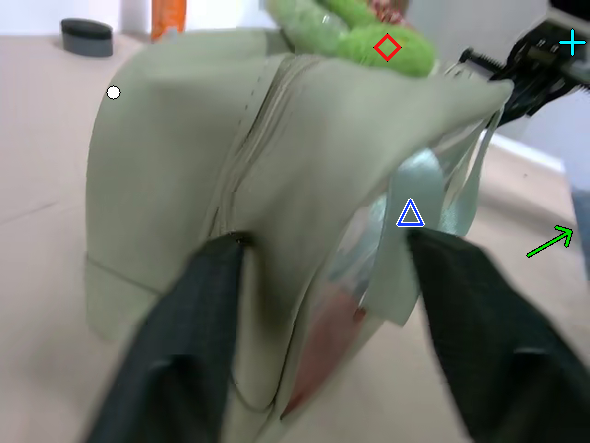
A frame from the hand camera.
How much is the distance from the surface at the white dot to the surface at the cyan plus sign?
approx. 29.9cm
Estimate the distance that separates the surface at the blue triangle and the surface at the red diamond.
approx. 5.5cm
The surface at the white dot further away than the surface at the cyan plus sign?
no
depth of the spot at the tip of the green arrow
approx. 43.2cm
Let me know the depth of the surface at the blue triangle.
approx. 10.7cm
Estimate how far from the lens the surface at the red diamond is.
approx. 11.7cm
